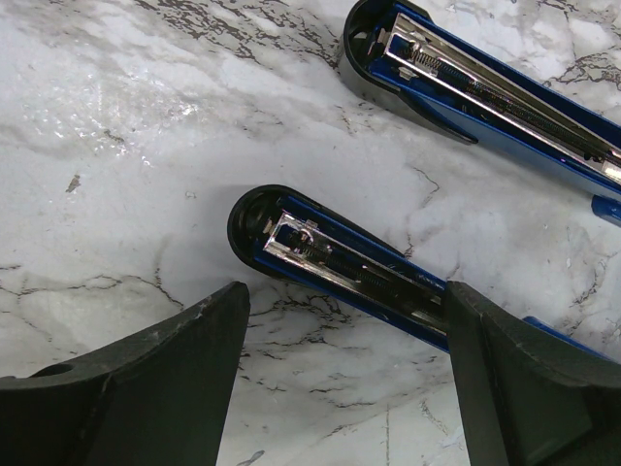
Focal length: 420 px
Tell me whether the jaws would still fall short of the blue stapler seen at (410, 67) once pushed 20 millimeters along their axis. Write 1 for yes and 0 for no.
1
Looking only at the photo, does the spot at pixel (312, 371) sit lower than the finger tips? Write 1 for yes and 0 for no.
1
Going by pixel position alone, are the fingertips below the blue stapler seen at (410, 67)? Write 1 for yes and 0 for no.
1
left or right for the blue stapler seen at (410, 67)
right
